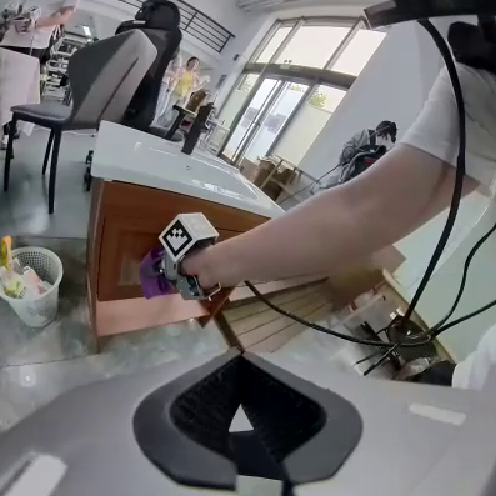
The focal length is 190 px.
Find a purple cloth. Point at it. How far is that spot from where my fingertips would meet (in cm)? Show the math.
Where the fingertips would meet: pixel (251, 346), depth ≈ 11.0 cm
Purple cloth: pixel (154, 281), depth ≈ 39.9 cm
Forward = object depth − fingertip depth = 39.9 − 11.0 = 28.9 cm
Right of the fingertips ≈ -19.6 cm
Down from the fingertips ≈ -0.6 cm
Distance = √(forward² + right² + down²) = √(28.9² + (-19.6)² + (-0.6)²) = 34.9 cm
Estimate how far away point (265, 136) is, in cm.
450.8
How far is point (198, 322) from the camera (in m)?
1.29
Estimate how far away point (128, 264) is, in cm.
52.8
